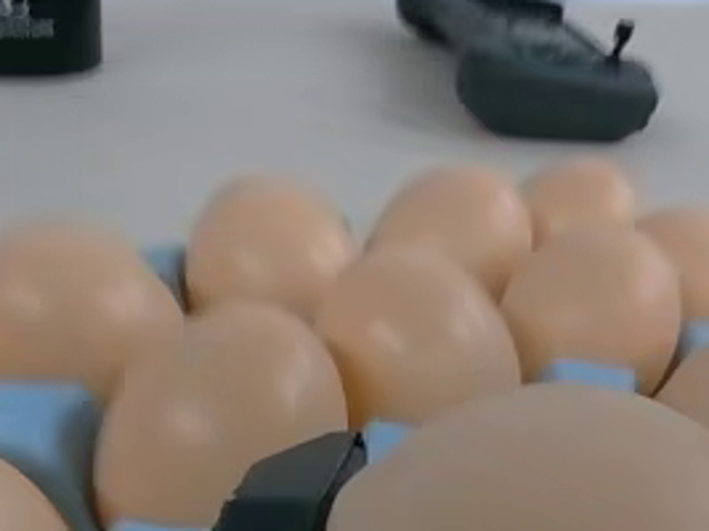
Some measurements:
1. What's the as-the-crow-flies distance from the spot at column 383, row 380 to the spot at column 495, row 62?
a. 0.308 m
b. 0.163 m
a
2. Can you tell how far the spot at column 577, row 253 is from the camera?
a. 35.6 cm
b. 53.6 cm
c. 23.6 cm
c
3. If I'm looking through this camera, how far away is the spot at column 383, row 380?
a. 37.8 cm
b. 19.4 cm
b
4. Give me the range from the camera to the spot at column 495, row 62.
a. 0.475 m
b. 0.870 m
a
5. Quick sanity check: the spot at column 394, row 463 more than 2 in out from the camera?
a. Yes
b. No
a
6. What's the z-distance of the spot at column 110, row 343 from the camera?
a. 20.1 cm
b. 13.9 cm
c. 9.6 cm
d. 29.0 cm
a
